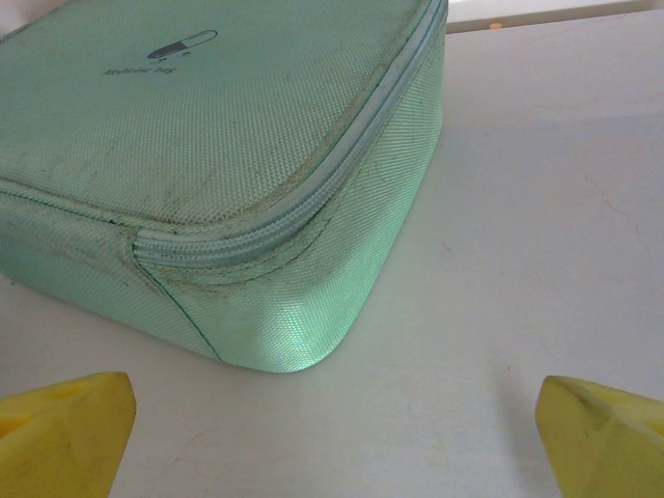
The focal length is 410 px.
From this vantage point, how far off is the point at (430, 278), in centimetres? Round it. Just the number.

20

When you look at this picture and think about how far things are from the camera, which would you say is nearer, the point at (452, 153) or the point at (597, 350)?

point at (597, 350)

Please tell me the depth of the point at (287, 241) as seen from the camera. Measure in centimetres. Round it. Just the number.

12

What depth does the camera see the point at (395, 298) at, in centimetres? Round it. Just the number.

20

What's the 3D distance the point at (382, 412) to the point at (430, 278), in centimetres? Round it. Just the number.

7

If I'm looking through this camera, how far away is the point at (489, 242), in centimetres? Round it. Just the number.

21

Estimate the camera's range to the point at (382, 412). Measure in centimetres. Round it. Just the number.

16

